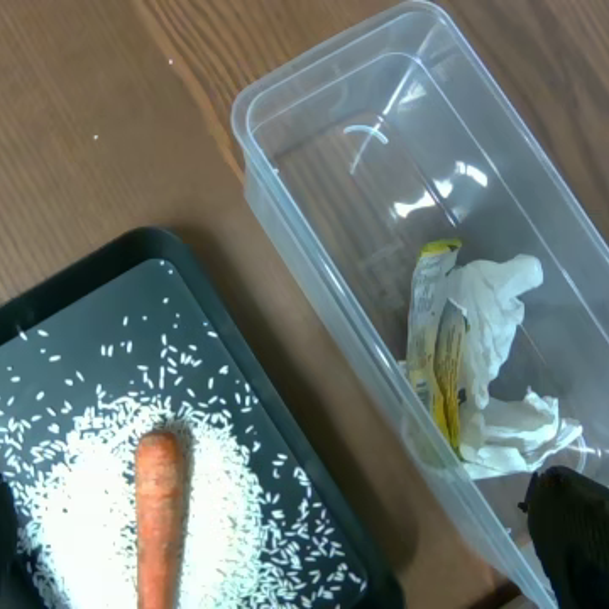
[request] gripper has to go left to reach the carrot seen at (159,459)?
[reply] Yes
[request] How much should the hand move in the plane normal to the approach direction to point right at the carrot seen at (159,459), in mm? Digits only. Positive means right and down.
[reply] [-60, 143]
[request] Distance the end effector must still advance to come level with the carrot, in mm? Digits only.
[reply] 170
